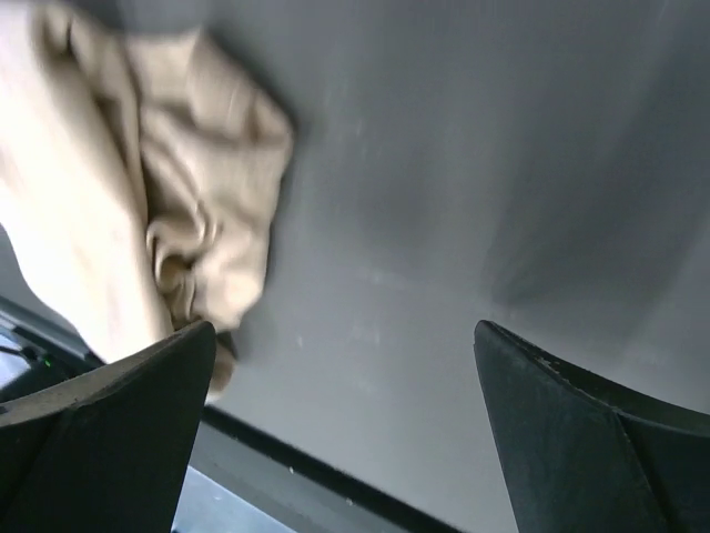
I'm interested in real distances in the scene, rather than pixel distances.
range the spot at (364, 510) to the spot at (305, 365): 5.8 inches
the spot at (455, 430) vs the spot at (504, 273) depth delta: 2.5 inches
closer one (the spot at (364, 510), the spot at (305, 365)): The spot at (305, 365)
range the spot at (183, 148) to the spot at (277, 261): 2.5 inches
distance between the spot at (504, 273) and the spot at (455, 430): 3.9 inches
